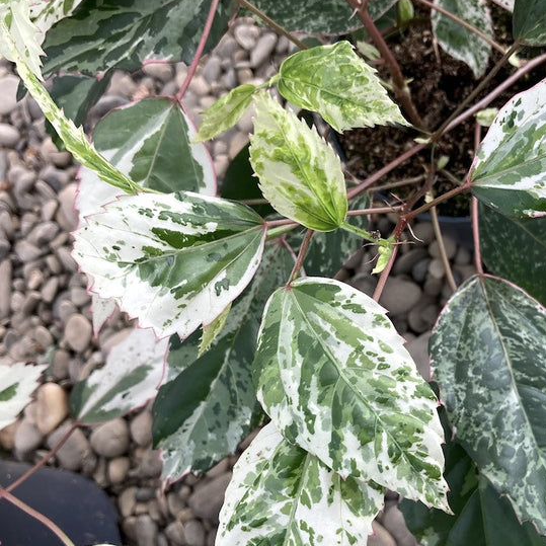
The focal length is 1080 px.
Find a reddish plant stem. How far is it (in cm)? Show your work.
Position in the image: (475, 212)
Edges: (475, 123), (477, 273)
Apparent size = sqrt((477 - 475)^2 + (273 - 123)^2) = 150 px
Actual size: about 5.1 cm
Depth = focal length * actual size / apparent size = 1080 * 5.1 / 150 = 36.7 cm
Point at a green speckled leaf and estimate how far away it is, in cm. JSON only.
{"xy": [519, 405], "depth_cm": 33.5}
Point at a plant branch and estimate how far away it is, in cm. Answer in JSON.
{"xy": [200, 45], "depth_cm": 34.9}
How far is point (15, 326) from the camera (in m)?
0.52
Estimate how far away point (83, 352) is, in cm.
50.7
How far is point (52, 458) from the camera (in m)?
0.49
